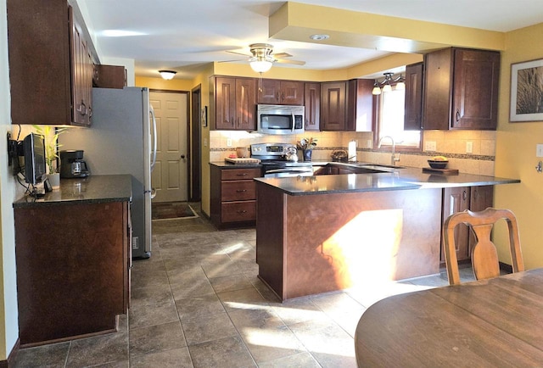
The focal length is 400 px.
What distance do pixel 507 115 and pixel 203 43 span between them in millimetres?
3167

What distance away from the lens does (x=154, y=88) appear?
7.05 metres

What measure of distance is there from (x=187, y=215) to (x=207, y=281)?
2.96m

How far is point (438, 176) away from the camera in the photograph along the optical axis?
3848mm

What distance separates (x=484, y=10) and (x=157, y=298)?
3.40 m

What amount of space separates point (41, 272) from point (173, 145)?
17.1ft

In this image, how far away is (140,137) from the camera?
3906 mm

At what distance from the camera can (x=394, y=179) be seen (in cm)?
357

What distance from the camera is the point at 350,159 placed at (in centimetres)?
616

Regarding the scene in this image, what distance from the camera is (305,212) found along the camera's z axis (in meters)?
2.96

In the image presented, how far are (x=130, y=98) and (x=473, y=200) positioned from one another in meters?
3.42

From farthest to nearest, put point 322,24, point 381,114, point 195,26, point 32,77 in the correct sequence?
point 381,114
point 195,26
point 322,24
point 32,77

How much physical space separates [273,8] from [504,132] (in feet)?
7.97

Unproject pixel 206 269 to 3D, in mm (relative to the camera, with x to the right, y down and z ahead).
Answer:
(-610, 801, 3719)

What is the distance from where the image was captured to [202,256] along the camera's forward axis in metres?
4.12

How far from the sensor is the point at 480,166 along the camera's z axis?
3955mm

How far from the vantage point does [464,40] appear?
3.59 meters

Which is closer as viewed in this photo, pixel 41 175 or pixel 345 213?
pixel 41 175

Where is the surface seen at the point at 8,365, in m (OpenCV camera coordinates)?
(-1.38, 0.95, 2.07)

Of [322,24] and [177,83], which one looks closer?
[322,24]

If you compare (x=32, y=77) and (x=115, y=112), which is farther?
(x=115, y=112)

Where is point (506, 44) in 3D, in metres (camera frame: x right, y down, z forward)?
(2.20, -1.30, 3.70)

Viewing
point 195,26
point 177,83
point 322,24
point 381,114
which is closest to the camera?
point 322,24
